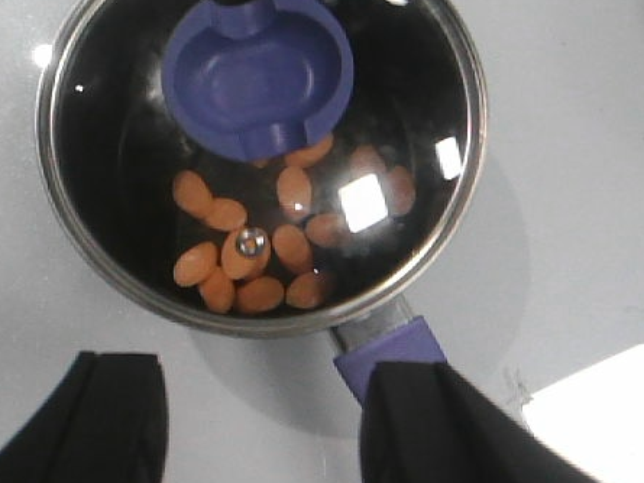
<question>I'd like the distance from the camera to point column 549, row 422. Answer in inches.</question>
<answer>Depth: 13.7 in.</answer>
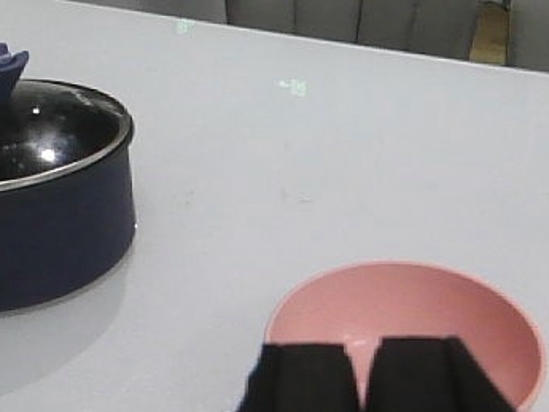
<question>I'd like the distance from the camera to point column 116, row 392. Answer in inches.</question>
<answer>Depth: 17.0 in.</answer>
